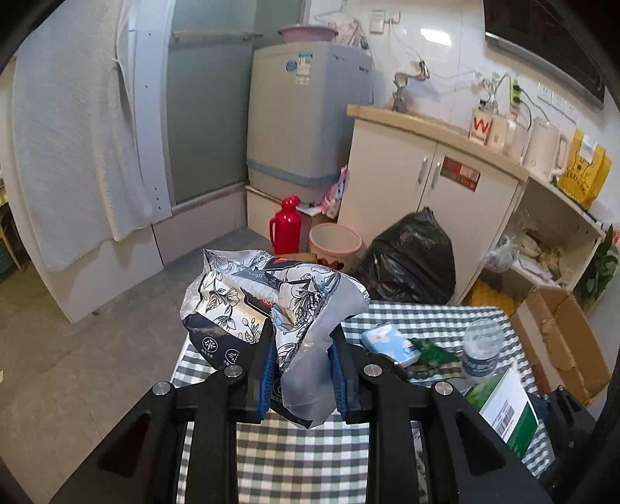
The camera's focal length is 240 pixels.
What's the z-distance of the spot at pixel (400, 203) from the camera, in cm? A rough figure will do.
Maybe 88 centimetres.
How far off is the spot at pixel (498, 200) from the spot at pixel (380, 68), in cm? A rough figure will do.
About 92 centimetres apart.
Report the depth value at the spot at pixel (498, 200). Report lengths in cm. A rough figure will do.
Somewhere near 60 centimetres.
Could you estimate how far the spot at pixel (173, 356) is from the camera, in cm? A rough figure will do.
77 centimetres from the camera.
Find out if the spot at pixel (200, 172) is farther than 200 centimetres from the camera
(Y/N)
N.
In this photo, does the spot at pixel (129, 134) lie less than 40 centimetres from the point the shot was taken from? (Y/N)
N.
